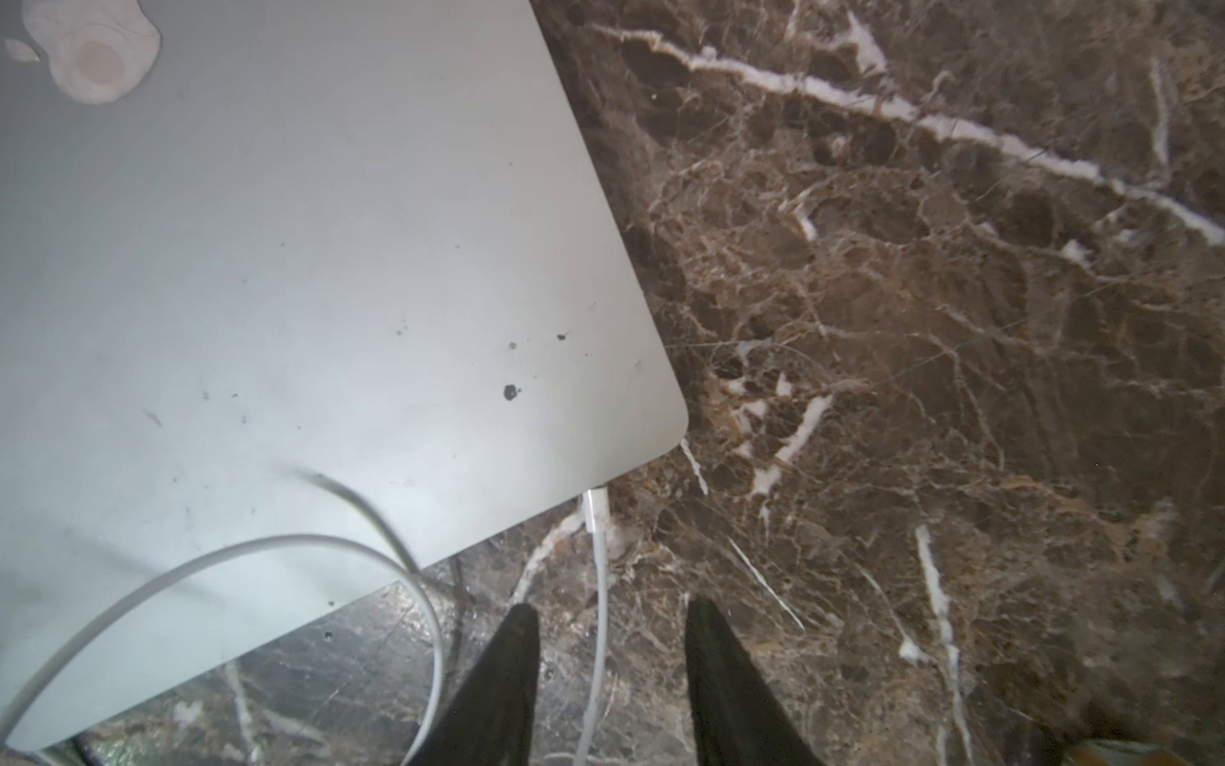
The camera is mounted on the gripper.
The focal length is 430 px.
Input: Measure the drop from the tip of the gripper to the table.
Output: The fingertips are 4.6 cm off the table.
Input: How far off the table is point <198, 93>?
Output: Point <198, 93> is 1.5 cm above the table.
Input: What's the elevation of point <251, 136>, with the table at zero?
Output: Point <251, 136> is 1.5 cm above the table.
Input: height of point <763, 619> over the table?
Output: Relative to the table, the height of point <763, 619> is 0.0 cm.
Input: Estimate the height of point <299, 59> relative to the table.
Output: Point <299, 59> is 1.5 cm above the table.
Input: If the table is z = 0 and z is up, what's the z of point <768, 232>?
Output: Relative to the table, the height of point <768, 232> is 0.0 cm.
